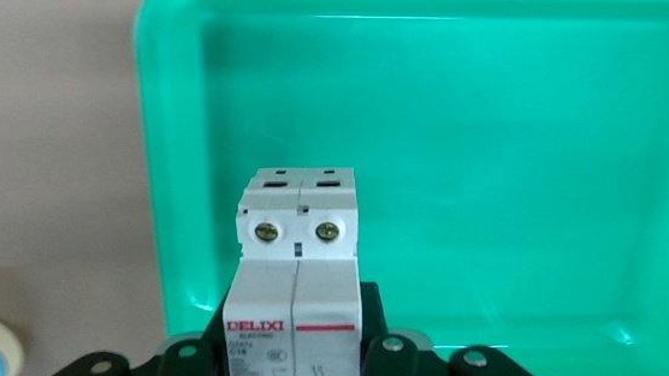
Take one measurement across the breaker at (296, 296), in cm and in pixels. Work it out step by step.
Real span ≈ 3.6 cm
Edge pixels: (228, 296), (360, 296)
Span in pixels = 360 - 228 = 132 px
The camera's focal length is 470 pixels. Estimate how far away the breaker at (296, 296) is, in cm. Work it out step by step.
Distance = focal length · real span / span in pixels = 470 · 3.6 / 132 = 12.8 cm
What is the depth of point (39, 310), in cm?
30.1
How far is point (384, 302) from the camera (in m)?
0.303
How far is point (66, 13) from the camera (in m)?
0.248
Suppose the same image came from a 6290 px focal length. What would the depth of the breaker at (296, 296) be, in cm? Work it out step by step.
Distance = focal length · real span / span in pixels = 6290 · 3.6 / 132 = 171.5 cm
